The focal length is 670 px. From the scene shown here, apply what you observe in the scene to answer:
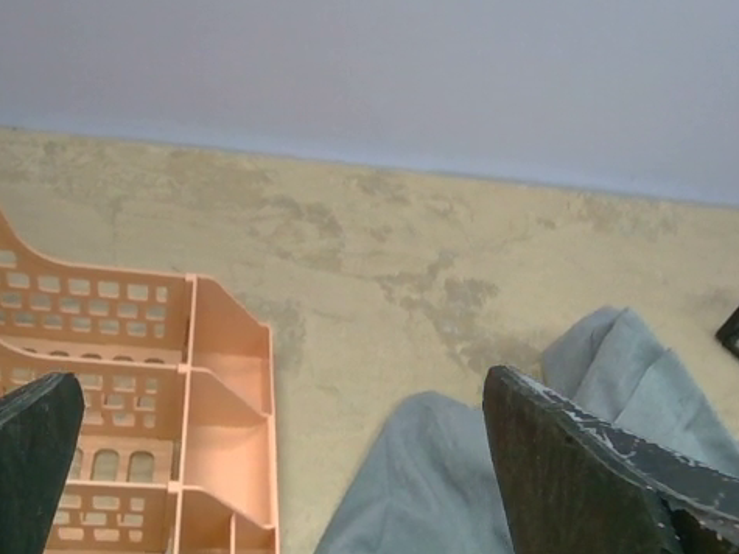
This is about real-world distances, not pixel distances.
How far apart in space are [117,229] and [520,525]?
54.9 centimetres

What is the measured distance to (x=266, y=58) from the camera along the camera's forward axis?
2.274 feet

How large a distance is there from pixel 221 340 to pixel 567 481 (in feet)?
1.425

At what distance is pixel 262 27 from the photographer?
669 millimetres

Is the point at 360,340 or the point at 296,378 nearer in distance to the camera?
the point at 296,378

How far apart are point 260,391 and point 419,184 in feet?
1.199

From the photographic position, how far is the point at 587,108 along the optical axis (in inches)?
32.00

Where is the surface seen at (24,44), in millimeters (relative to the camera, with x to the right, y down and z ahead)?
(-343, -231, 633)

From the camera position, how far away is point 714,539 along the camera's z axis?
0.067 metres

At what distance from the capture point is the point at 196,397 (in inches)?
16.77

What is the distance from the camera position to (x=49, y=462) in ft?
0.408

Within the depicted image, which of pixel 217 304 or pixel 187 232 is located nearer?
pixel 217 304

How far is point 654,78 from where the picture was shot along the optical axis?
801 mm

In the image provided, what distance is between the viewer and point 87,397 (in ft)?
1.365

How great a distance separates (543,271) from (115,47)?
0.500m

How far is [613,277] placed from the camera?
74.8cm

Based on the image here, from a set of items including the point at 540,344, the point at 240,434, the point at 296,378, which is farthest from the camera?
the point at 540,344

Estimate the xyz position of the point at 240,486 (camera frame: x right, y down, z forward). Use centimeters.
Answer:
(-8.5, 13.7, 43.3)

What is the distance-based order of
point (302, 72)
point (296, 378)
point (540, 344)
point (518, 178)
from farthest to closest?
1. point (518, 178)
2. point (302, 72)
3. point (540, 344)
4. point (296, 378)

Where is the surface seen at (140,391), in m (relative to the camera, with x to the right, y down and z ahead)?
(-0.147, 0.073, 0.419)

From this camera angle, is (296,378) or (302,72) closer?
(296,378)

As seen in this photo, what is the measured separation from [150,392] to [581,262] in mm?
508

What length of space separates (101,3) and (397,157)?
368 millimetres
